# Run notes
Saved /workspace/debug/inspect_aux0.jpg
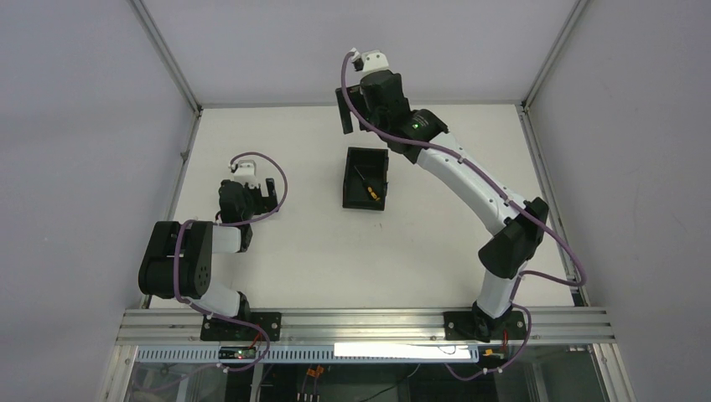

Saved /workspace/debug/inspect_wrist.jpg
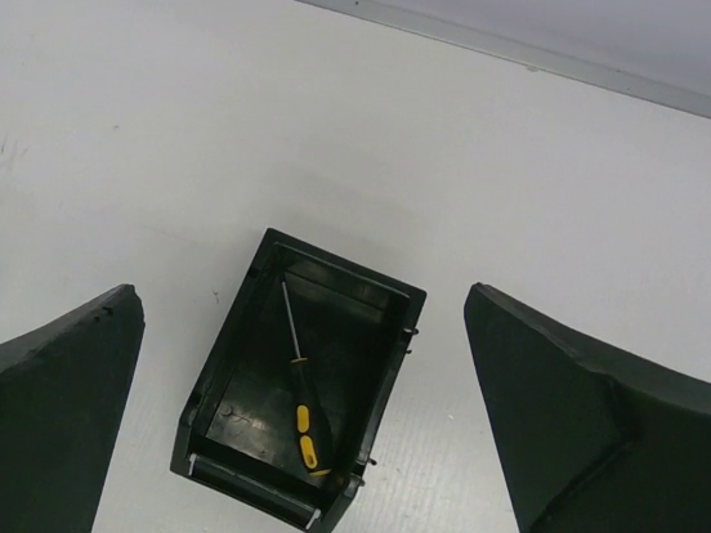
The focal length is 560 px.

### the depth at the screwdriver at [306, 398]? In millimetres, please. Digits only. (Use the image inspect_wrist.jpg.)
417

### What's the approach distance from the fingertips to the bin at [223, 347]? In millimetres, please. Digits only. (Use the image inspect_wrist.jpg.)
93

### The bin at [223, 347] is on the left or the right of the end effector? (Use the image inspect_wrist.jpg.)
left

